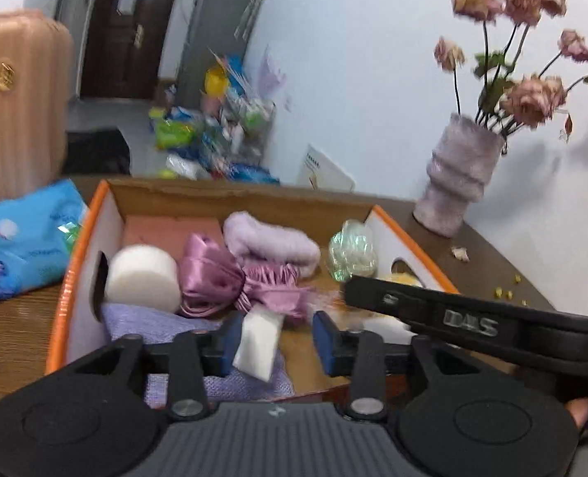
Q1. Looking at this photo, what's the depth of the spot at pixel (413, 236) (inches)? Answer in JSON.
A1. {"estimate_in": 21.4}

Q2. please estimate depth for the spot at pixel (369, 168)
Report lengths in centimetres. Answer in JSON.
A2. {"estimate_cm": 113.3}

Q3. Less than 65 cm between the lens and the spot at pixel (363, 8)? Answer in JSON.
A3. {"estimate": false}

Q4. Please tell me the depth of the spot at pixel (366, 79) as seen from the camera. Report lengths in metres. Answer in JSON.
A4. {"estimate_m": 1.129}

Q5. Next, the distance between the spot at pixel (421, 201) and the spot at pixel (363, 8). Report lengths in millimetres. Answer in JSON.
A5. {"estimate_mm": 1067}

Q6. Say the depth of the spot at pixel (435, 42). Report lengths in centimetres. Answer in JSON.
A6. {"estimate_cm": 79.4}

